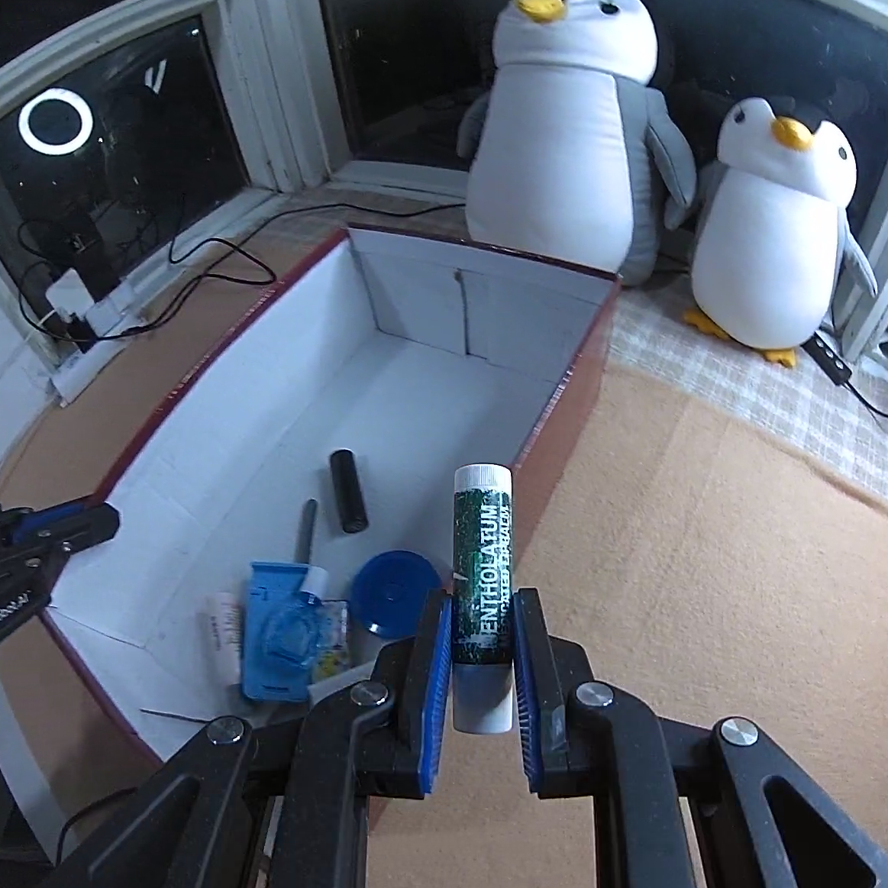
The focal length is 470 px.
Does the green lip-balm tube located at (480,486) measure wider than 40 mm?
no
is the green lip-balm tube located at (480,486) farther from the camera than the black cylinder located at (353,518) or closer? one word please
closer
